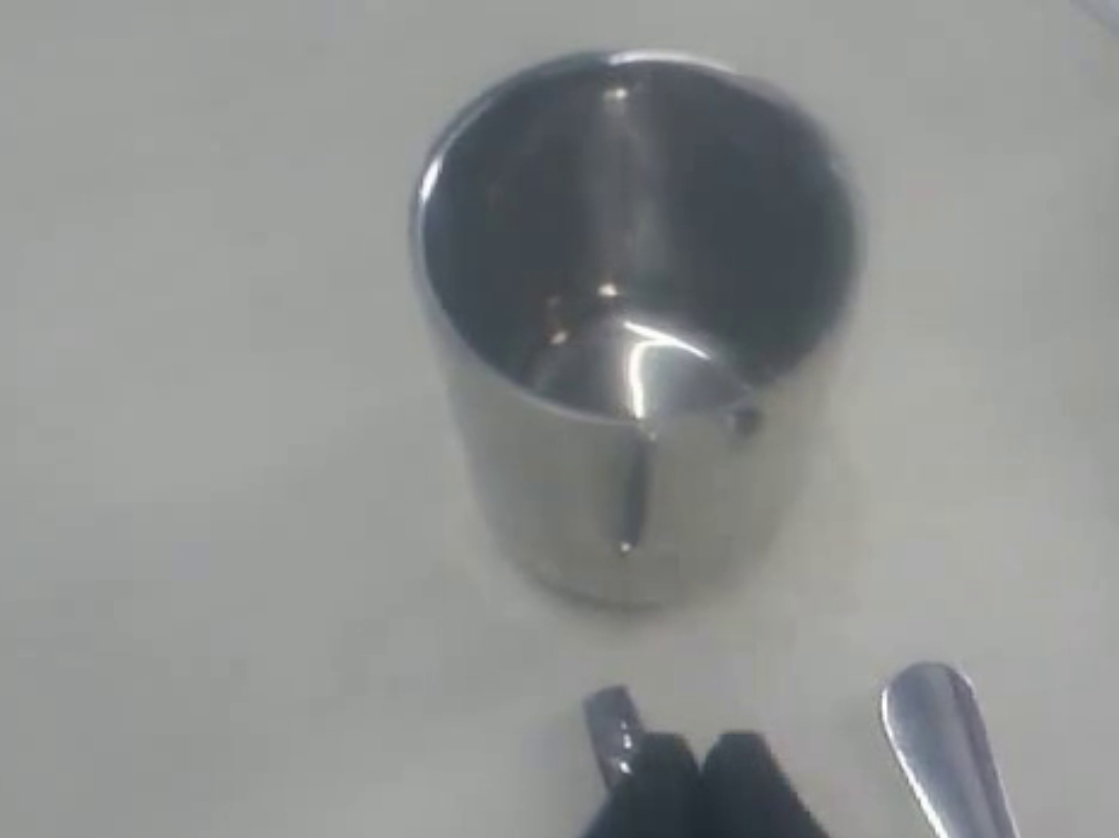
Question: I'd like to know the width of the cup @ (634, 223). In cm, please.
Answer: 6.2 centimetres

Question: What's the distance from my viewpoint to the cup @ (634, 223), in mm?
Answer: 210 millimetres

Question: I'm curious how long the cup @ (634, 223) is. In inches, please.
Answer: 3.8 inches

